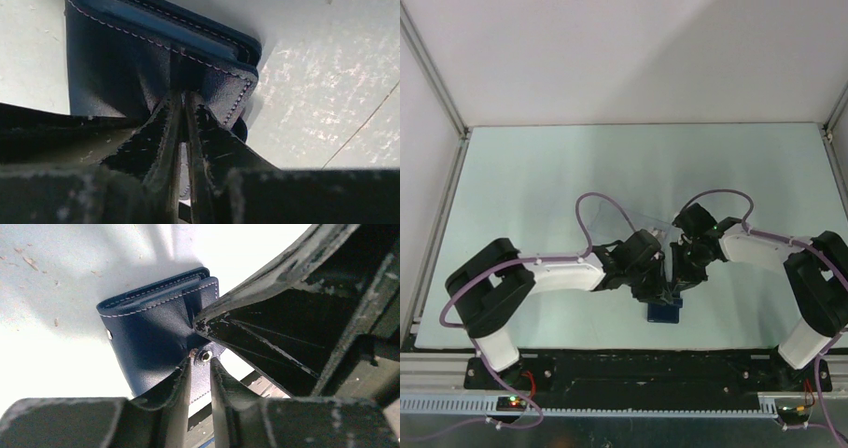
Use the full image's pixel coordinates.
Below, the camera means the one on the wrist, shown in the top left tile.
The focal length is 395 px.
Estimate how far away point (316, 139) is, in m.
0.155
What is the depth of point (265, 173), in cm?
3.5
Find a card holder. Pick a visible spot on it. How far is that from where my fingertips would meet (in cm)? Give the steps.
Where the fingertips would meet: pixel (183, 98), depth ≈ 14.9 cm
Card holder: pixel (133, 52), depth ≈ 14.3 cm
Ahead = object depth − fingertip depth = 14.3 − 14.9 = -0.6 cm
Right of the fingertips ≈ -1.8 cm
Down from the fingertips ≈ -1.8 cm
Straight-line distance = √(ahead² + right² + down²) = √((-0.6)² + (-1.8)² + (-1.8)²) = 2.6 cm
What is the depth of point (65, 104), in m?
0.229
